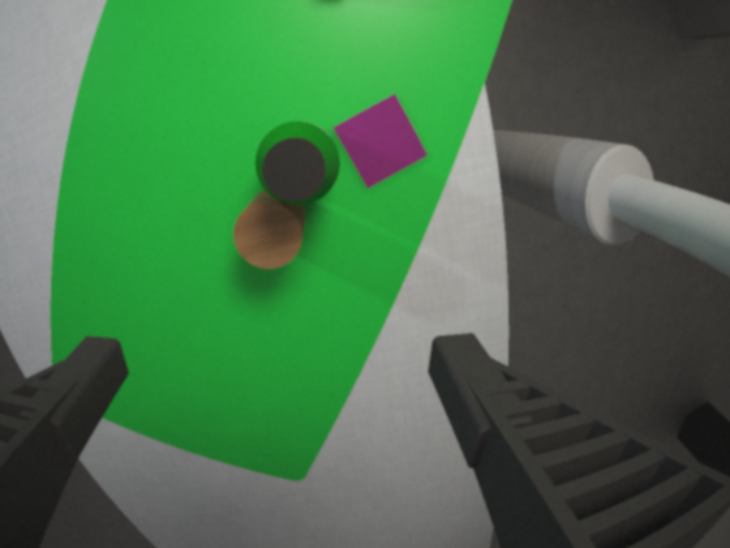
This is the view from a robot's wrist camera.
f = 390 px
Query: In this picture, how far from the camera is the surface at (359, 333) (millimetres)?
Result: Maybe 321 mm.
Query: How far does the bottle at (297, 163) lie from the point of view of this shot (millimetres)?
Result: 172 mm from the camera.
Query: What is the distance between the camera and the tile at (381, 141) (millimetres)?
Result: It's 262 mm away.
